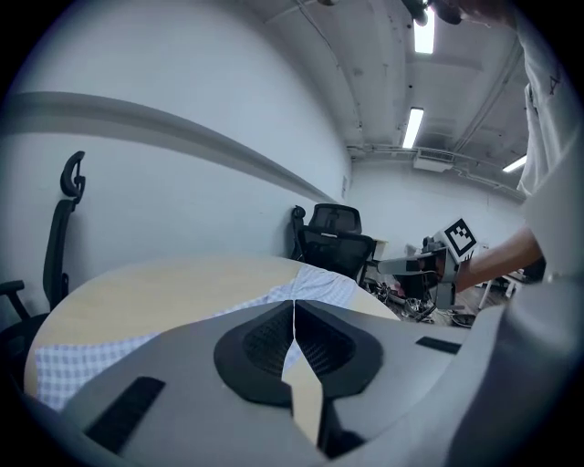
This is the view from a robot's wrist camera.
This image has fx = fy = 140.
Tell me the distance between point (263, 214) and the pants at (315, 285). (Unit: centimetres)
108.4 cm.
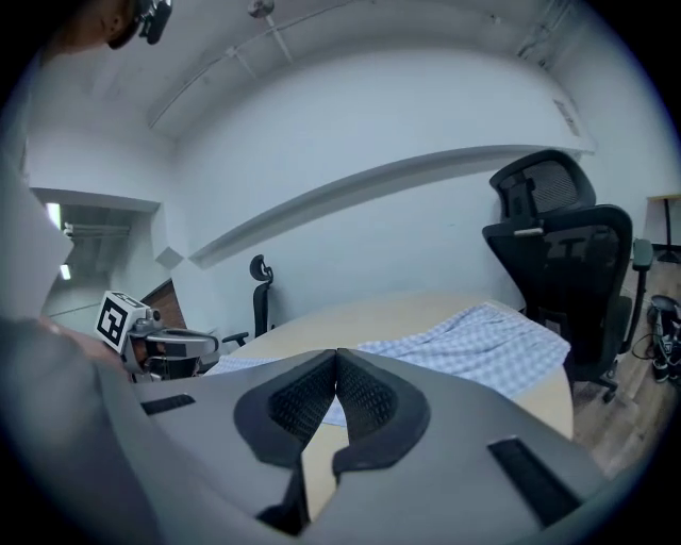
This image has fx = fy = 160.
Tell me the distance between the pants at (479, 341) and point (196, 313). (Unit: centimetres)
205.9 cm.
